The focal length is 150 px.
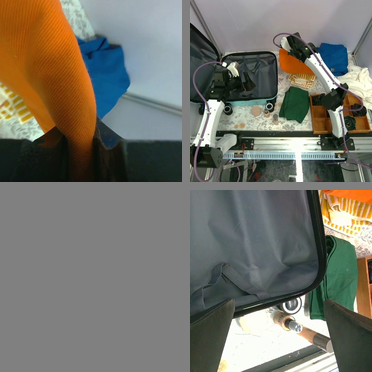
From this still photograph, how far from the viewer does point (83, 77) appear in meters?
0.088

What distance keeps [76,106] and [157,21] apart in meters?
0.353

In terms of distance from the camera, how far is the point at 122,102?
745 mm

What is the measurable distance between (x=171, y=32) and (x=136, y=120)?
1.343 ft

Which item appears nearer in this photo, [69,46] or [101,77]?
[69,46]

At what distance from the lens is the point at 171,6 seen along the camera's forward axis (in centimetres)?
30.6

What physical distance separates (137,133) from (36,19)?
63.0cm

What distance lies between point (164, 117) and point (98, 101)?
0.297m

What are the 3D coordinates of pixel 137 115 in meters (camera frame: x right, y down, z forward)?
(0.208, 0.108, 0.674)

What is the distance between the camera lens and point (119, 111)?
2.388 feet

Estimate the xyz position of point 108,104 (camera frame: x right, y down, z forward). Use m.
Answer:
(0.067, 0.051, 0.564)

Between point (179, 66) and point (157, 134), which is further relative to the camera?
point (157, 134)

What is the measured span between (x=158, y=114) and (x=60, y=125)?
630 millimetres

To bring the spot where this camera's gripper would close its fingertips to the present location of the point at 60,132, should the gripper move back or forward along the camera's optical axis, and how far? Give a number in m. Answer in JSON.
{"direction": "back", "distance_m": 0.064}

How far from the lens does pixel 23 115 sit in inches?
12.67

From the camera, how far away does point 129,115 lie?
27.18 inches

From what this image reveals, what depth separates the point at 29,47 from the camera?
0.280ft

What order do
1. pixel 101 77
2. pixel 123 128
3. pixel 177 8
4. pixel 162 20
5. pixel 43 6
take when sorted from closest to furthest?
pixel 43 6 → pixel 177 8 → pixel 162 20 → pixel 101 77 → pixel 123 128

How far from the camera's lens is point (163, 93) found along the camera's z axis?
575mm

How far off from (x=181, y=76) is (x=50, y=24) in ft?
1.518

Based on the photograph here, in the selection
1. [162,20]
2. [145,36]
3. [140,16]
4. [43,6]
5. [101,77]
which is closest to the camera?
[43,6]

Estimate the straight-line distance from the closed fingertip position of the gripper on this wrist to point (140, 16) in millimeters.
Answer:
321

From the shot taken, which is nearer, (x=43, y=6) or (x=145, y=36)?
(x=43, y=6)

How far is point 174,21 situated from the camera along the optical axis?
0.327 metres

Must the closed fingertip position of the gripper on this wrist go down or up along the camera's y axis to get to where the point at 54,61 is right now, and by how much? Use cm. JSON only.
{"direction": "up", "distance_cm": 3.7}

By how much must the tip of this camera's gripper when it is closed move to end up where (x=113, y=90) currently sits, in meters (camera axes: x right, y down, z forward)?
(0.091, -0.021, 0.410)

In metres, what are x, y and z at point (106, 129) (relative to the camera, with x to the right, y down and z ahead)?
(0.009, 0.023, 0.089)
